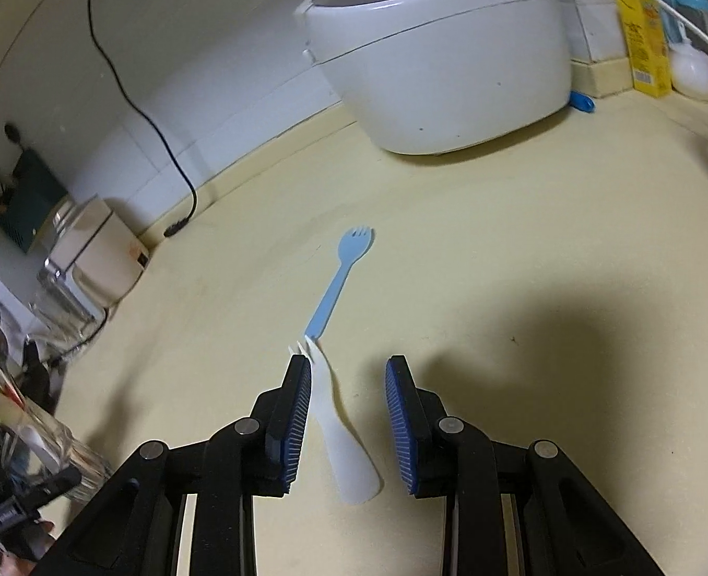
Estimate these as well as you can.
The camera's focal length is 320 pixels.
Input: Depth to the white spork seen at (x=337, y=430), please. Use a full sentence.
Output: The camera sees the white spork seen at (x=337, y=430) at a depth of 16.1 cm.
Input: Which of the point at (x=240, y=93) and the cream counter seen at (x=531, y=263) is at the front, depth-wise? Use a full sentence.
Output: Weighing the point at (x=240, y=93) against the cream counter seen at (x=531, y=263) for camera distance, the nearer is the cream counter seen at (x=531, y=263).
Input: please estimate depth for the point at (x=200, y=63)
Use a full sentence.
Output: In this image, the depth of the point at (x=200, y=63) is roughly 40.2 cm.
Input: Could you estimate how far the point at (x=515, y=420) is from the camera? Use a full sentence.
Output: The distance from the camera to the point at (x=515, y=420) comes out to 12.1 cm.
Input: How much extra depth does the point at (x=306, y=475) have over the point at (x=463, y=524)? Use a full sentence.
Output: The depth of the point at (x=306, y=475) exceeds that of the point at (x=463, y=524) by 10.2 cm.
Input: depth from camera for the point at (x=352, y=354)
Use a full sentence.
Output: The depth of the point at (x=352, y=354) is 19.1 cm.
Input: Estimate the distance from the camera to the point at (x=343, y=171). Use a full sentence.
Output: Looking through the camera, the point at (x=343, y=171) is about 37.4 cm away.
